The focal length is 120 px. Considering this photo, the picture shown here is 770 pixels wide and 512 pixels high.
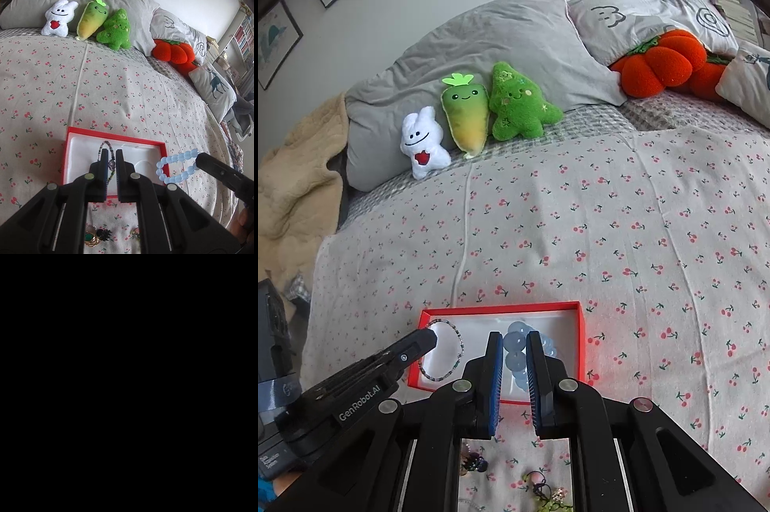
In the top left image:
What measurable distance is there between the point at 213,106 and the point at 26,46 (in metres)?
0.953

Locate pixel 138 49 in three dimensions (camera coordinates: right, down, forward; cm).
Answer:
(8.0, -45.2, 59.5)

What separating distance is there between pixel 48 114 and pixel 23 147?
0.256 feet

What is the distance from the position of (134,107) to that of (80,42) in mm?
269

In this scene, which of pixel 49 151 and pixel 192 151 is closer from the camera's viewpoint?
pixel 192 151

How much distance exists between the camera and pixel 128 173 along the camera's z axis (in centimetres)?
8.4

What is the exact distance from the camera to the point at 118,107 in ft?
0.922

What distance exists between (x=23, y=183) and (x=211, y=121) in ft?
2.366

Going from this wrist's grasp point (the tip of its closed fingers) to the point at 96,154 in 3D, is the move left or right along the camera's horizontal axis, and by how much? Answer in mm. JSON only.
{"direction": "left", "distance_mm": 26}

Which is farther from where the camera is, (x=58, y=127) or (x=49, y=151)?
(x=58, y=127)

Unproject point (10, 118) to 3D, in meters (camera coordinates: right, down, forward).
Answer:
(-0.205, -0.014, 0.136)

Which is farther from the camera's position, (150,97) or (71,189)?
(150,97)

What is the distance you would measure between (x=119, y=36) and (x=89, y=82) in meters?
0.297

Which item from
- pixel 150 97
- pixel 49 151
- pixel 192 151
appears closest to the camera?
pixel 192 151

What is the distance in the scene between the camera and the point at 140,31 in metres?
0.474

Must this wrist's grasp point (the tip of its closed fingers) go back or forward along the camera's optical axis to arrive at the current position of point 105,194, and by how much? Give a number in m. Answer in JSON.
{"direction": "back", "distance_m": 0.063}

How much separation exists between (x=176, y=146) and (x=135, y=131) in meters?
0.141

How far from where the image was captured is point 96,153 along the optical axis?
171 mm

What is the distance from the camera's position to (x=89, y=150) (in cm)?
16.7

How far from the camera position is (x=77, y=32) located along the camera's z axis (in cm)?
33.0

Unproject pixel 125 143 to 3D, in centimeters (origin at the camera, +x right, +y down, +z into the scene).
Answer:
(-0.3, 2.7, 19.8)

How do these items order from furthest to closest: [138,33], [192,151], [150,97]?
[138,33]
[150,97]
[192,151]

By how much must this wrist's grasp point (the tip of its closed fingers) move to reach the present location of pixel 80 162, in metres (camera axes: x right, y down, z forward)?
(-0.046, 0.019, 0.023)

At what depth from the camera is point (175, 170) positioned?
0.932 feet

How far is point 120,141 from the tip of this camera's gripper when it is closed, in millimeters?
64

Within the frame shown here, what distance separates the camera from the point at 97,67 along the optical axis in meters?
0.285

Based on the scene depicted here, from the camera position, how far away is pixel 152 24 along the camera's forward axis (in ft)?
1.896
